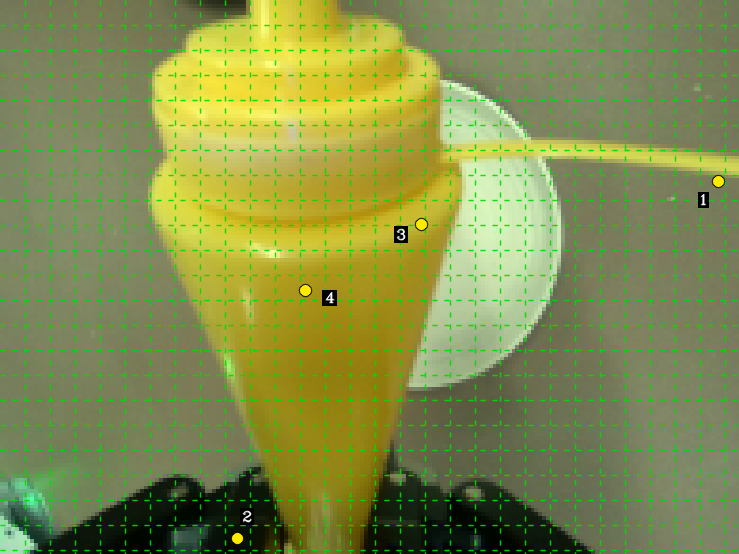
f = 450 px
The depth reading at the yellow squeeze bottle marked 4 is 79 mm.
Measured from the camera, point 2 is 89 mm away.
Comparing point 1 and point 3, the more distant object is point 1.
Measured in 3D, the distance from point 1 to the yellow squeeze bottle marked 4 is 268 mm.
